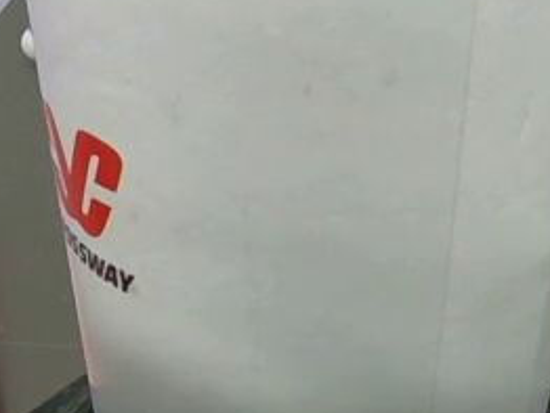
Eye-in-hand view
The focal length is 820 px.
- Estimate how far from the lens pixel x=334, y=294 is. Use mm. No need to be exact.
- 75mm
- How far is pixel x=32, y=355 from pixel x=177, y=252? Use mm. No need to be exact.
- 452mm
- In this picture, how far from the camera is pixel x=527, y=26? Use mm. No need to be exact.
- 68mm
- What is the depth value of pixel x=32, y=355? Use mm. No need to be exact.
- 500mm
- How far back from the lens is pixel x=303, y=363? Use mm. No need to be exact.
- 79mm
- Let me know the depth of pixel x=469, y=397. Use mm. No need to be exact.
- 84mm
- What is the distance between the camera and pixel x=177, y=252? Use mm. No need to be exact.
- 78mm
